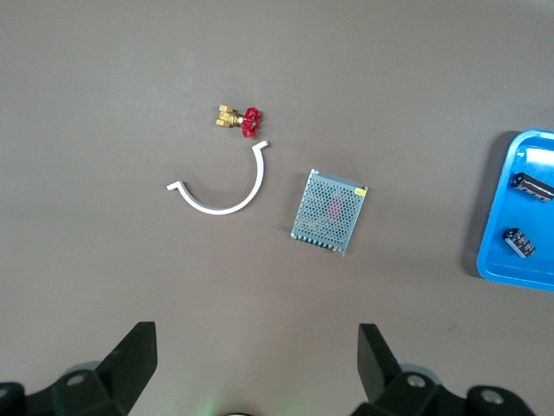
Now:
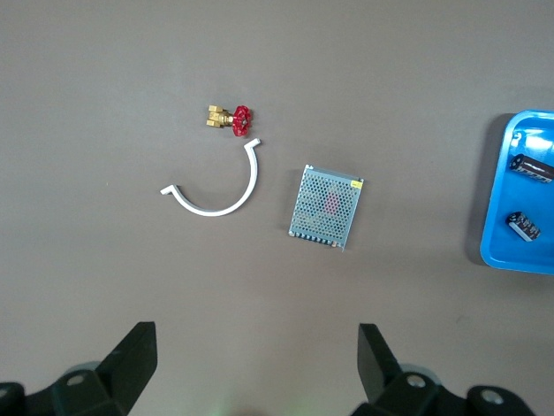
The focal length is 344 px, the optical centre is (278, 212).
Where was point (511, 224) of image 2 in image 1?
[507, 240]
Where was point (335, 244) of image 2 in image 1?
[335, 249]
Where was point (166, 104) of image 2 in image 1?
[177, 101]
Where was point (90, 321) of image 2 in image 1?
[89, 310]
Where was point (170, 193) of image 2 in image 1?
[176, 189]
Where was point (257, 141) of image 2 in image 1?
[265, 143]
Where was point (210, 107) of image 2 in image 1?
[221, 107]
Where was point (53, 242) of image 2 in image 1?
[56, 230]
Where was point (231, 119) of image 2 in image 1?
[240, 119]
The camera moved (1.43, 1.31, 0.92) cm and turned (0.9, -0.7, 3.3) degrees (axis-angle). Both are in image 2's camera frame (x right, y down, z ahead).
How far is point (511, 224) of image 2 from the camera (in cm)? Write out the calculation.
Match in image 1: (507, 240)
Lens distortion: small
With the camera's turn undone = (507, 240) rotated by (-0.9, 0.7, -3.3) degrees = (515, 232)
Disparity in y = 232 - 224 = 8 px, too small to triangulate
Depth by eye: about 57.1 cm
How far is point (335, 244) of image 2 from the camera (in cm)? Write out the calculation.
Match in image 1: (335, 249)
Lens distortion: small
With the camera's turn undone = (335, 249) rotated by (-0.9, 0.7, -3.3) degrees = (342, 251)
Disparity in x = 342 - 335 = 7 px, too small to triangulate
Depth by eye: about 59.4 cm
